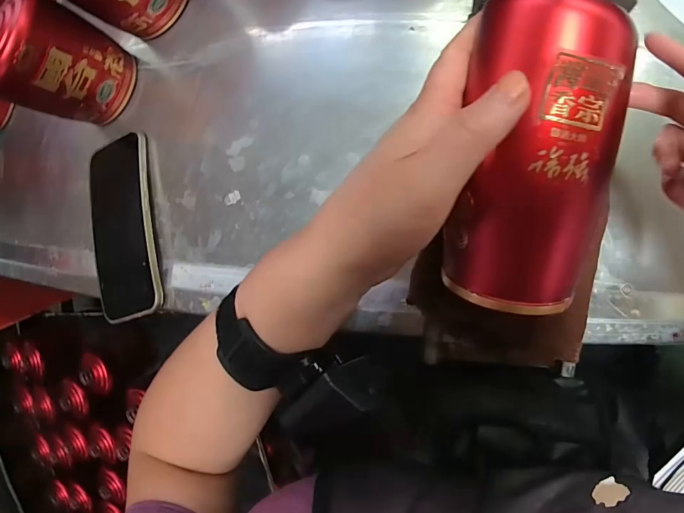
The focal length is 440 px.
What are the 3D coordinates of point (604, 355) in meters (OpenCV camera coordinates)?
(0.259, 0.105, 0.380)

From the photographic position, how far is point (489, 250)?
20.9 cm

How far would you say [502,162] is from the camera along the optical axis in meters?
0.19

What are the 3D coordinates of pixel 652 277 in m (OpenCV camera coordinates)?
(0.222, 0.017, 0.261)

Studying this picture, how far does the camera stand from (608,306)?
0.28 m

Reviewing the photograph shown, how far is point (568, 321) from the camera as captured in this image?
0.24 meters

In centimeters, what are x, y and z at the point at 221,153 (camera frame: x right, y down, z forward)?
(-10.2, -8.0, 34.4)

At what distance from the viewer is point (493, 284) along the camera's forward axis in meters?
0.21

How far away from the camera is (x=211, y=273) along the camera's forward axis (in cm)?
34.2

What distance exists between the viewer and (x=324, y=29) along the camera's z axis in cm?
32.3

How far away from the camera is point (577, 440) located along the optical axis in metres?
0.27

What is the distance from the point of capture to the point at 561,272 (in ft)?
0.68
